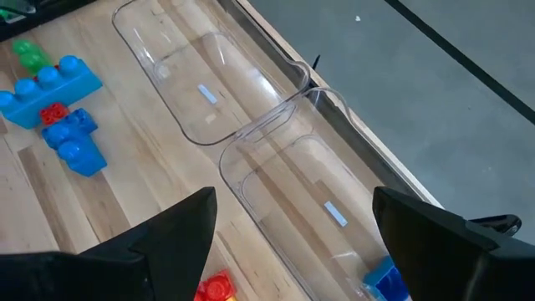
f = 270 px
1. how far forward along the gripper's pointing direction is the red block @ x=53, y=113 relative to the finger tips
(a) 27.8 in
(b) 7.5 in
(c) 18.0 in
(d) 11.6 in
(d)
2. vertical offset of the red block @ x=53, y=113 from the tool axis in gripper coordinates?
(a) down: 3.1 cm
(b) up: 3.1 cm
(a)
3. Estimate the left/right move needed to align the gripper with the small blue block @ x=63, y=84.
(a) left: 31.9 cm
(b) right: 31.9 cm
(a)
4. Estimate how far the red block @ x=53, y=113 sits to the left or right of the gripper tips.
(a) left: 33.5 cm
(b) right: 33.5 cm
(a)
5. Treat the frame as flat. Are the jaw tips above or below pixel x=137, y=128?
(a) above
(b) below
(b)
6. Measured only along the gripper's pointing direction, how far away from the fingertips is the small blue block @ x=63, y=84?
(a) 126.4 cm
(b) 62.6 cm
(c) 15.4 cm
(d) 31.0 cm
(d)
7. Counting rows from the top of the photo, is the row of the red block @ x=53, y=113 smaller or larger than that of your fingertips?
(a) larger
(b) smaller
(b)
